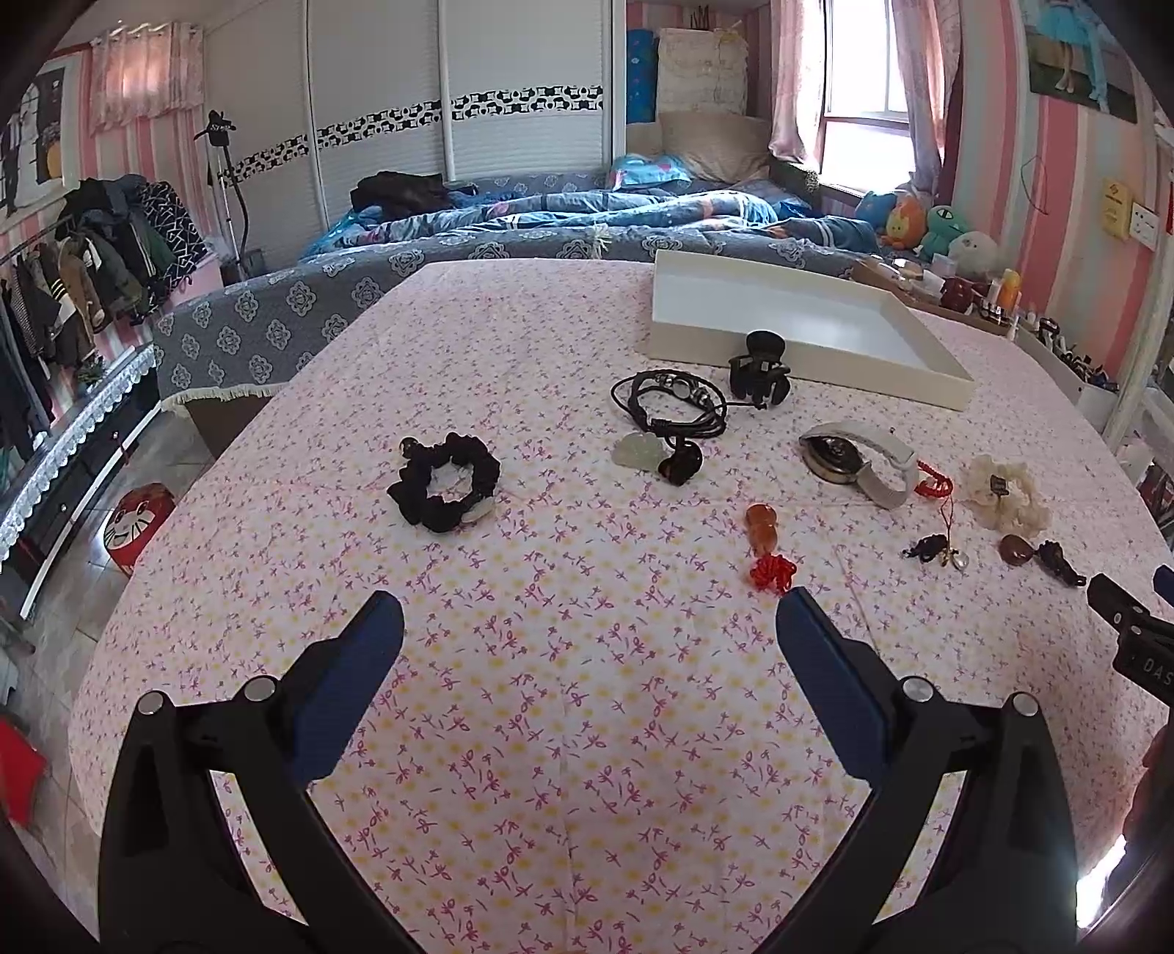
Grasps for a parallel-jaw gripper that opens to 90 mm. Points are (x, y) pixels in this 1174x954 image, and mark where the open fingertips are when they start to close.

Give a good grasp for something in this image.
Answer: [[630, 440], [732, 490]]

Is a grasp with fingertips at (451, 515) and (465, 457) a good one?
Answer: No

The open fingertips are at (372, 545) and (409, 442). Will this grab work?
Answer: No

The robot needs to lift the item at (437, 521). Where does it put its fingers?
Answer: [[375, 506], [519, 465]]

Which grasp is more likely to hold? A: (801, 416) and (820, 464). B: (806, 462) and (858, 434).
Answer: B

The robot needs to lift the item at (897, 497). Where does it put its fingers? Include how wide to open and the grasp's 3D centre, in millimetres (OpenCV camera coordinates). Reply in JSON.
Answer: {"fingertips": [[880, 508], [899, 475]], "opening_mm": 43, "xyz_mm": [189, 14, 236]}

